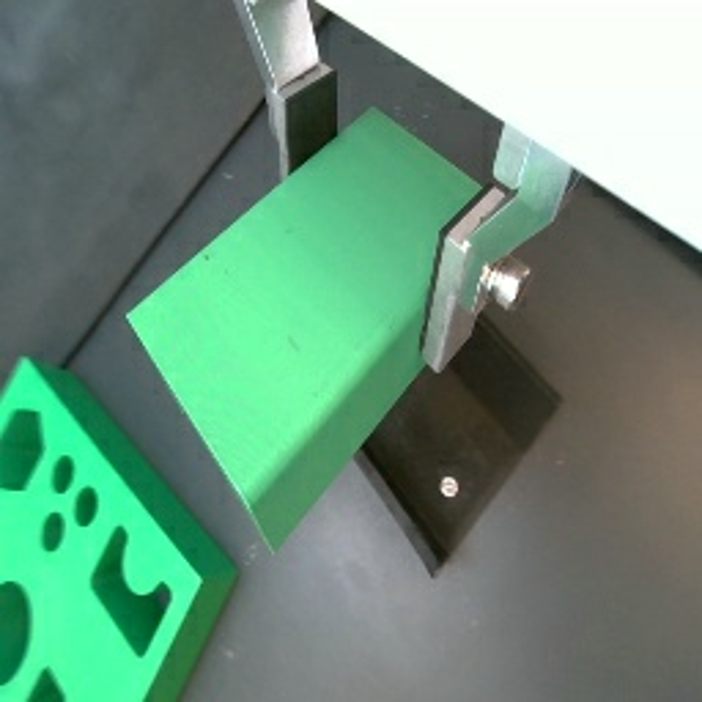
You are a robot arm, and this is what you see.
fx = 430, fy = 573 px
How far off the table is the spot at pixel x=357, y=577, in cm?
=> 0.0 cm
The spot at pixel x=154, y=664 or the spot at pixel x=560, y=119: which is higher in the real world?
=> The spot at pixel x=560, y=119
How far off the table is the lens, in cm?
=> 31.0 cm
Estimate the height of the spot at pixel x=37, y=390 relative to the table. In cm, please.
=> 4.9 cm
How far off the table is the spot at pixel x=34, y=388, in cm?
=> 5.0 cm
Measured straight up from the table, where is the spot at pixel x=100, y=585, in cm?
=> 4.2 cm
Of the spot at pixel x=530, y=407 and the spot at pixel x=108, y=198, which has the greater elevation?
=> The spot at pixel x=108, y=198
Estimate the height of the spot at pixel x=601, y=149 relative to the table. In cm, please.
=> 24.7 cm
